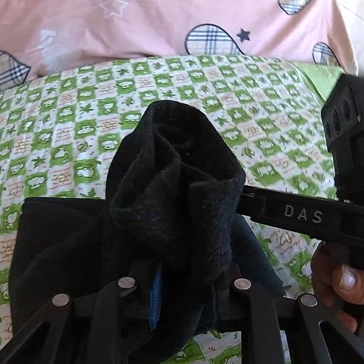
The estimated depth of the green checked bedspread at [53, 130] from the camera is 32 cm.
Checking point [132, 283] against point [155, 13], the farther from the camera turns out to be point [155, 13].
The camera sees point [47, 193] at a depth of 25 cm.
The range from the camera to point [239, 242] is 19 cm.
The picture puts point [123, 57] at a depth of 44 cm.
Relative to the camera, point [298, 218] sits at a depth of 9 cm.
